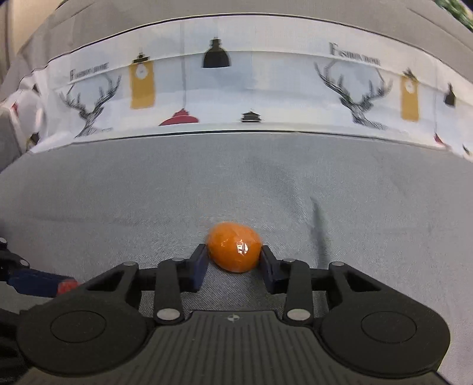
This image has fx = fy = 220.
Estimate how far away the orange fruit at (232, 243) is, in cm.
13.9
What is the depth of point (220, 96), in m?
0.408
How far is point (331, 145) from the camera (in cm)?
29.8
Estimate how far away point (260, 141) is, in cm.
31.0
